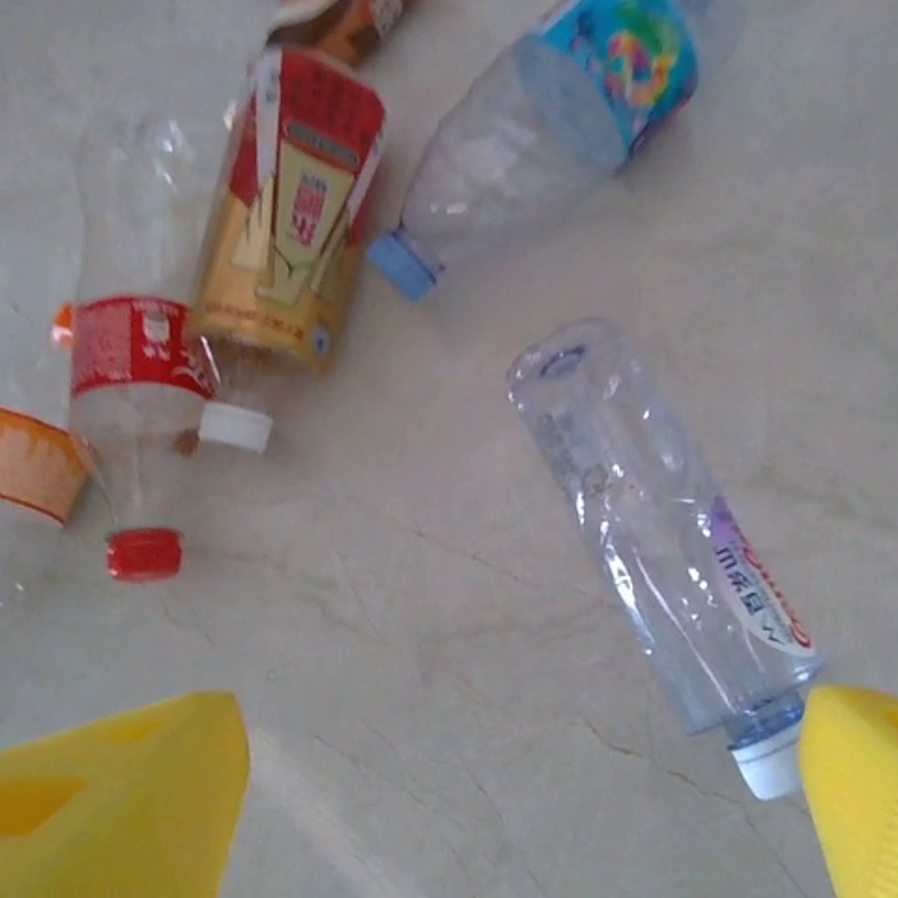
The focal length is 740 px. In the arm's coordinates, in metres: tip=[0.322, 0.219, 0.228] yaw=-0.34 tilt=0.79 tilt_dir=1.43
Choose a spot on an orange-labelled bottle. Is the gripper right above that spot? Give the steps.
Orange-labelled bottle: at (4, 470)
Going straight down, the gripper lands at: (631, 701)
Error right in the image: about -0.279 m
Error up in the image: about 0.104 m
Image right, in the arm's axes = (cos(yaw), sin(yaw)) = (cos(-0.34), sin(-0.34)) = (0.943, -0.333)
Image up, in the arm's axes = (-sin(yaw), cos(yaw)) = (0.333, 0.943)
Move = error right * image right + error up * image up = -0.279 * (0.943, -0.333) + 0.104 * (0.333, 0.943) = (-0.228, 0.191) m
New position = tip + move = (0.322, 0.219) + (-0.228, 0.191) = (0.094, 0.410) m
Length of the move = sqrt((-0.228)^2 + 0.191^2) = 0.297 m
Lined up (within 0.02 m)? 0.297 >= 0.02, so no
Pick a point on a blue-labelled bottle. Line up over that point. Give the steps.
Blue-labelled bottle: at (565, 103)
Going straight down, the gripper lands at: (631, 701)
Error right in the image: about -0.007 m
Error up in the image: about 0.237 m
Image right, in the arm's axes = (cos(yaw), sin(yaw)) = (cos(-0.34), sin(-0.34)) = (0.943, -0.333)
Image up, in the arm's axes = (-sin(yaw), cos(yaw)) = (0.333, 0.943)
Move = error right * image right + error up * image up = -0.007 * (0.943, -0.333) + 0.237 * (0.333, 0.943) = (0.072, 0.226) m
New position = tip + move = (0.322, 0.219) + (0.072, 0.226) = (0.394, 0.445) m
Length of the move = sqrt(0.072^2 + 0.226^2) = 0.237 m
Lined up before the move (within 0.02 m)? 0.237 >= 0.02, so no
